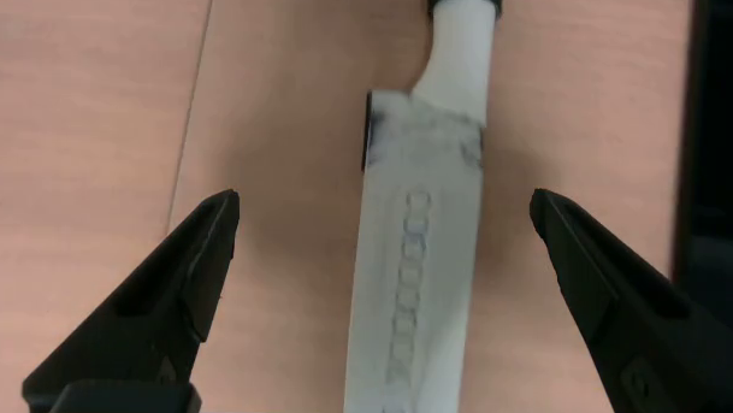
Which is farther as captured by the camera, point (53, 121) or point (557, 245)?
point (53, 121)

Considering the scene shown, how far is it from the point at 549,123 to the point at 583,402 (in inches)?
4.64

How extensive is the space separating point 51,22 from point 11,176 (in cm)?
7.6

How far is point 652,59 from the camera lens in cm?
17.7

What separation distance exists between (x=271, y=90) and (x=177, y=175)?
5.7cm

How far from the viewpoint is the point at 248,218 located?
169 millimetres

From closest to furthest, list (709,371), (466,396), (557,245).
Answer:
(709,371) < (557,245) < (466,396)

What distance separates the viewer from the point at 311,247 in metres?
0.167

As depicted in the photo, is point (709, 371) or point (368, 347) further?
point (368, 347)

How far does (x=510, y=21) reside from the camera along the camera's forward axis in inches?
7.18

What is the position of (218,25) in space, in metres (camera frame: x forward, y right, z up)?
(0.178, -0.068, 0.083)

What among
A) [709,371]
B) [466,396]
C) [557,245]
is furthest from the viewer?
[466,396]

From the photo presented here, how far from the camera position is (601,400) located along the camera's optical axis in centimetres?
15.8

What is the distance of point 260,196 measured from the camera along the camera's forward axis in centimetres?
17.1

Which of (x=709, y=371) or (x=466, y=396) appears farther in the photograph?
(x=466, y=396)

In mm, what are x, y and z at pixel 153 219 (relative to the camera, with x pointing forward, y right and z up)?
(170, -94, -6)

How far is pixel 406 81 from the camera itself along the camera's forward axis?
0.574 feet

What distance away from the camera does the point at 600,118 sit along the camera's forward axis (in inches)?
6.91

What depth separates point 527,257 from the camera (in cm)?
16.6

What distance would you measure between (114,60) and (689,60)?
0.260m

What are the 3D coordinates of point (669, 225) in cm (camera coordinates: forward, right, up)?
(16.8, 12.9, -0.8)

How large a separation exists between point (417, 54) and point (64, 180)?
0.554 feet

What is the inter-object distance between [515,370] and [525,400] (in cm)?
1.2
